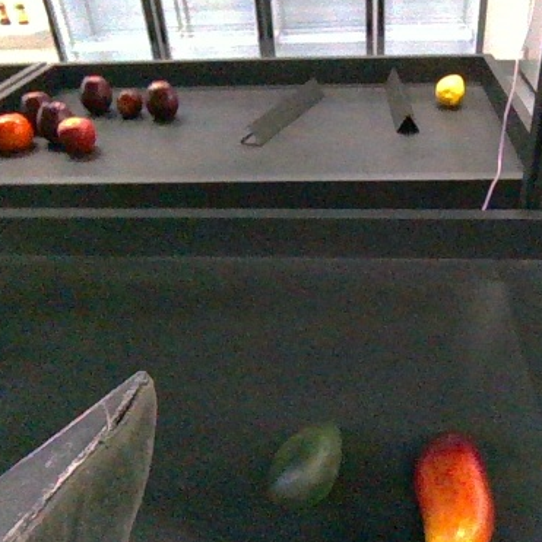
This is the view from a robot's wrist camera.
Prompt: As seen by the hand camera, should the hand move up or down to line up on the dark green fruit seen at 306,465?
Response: down

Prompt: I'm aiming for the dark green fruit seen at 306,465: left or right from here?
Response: left

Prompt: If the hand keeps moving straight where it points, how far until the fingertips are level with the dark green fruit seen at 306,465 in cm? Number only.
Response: 27.9

